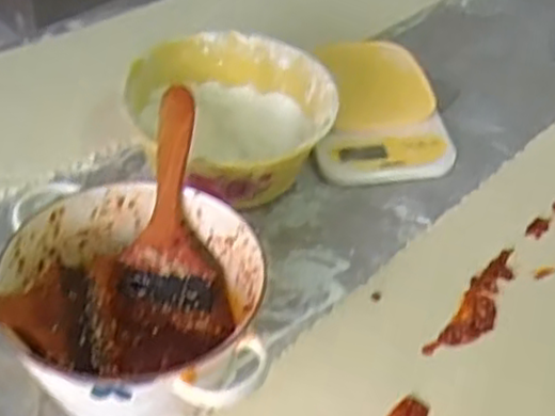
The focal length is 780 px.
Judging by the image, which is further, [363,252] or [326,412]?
[363,252]

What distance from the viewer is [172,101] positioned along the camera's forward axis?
638 millimetres

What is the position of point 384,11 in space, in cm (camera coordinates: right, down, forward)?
(19.2, -35.3, 140.9)

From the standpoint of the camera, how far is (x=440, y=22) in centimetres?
105.0

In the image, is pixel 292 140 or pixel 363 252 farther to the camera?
pixel 292 140

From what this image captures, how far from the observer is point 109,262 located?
0.631 metres

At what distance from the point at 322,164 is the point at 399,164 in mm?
80

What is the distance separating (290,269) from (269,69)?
0.231 meters

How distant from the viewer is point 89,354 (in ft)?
1.903

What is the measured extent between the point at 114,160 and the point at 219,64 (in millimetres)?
150

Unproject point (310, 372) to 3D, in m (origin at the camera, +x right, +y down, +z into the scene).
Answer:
(0.026, 0.131, 0.623)

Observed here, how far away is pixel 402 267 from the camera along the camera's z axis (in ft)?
2.372

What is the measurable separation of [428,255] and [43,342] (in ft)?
1.190

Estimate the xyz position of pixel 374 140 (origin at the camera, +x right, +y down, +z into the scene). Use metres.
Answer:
(0.102, -0.072, 0.832)

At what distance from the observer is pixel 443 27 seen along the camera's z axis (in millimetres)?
1042

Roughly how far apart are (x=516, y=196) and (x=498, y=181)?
0.084ft

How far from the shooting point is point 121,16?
103.6 cm

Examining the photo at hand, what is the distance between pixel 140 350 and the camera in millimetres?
612

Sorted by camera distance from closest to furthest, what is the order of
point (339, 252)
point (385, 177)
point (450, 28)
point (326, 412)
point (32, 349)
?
point (32, 349) → point (326, 412) → point (339, 252) → point (385, 177) → point (450, 28)

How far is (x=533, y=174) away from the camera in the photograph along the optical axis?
2.685ft

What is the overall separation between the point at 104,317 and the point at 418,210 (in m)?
0.339

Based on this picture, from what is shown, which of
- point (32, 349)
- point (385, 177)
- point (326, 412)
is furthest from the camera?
point (385, 177)

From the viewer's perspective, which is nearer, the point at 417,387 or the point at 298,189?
the point at 417,387
